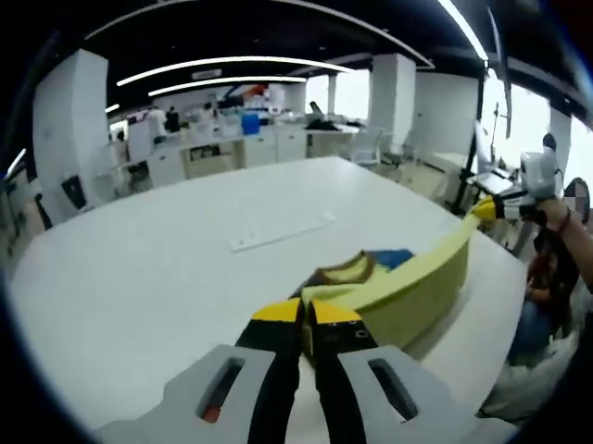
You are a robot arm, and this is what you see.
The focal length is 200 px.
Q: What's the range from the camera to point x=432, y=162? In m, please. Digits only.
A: 3.725
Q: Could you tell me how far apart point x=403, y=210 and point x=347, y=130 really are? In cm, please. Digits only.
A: 234.0
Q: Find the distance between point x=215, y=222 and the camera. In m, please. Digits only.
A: 0.536
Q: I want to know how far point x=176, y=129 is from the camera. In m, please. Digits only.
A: 3.581
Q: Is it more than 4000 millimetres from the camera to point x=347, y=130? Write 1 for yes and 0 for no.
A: 0
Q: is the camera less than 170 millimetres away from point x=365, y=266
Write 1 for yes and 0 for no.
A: 0
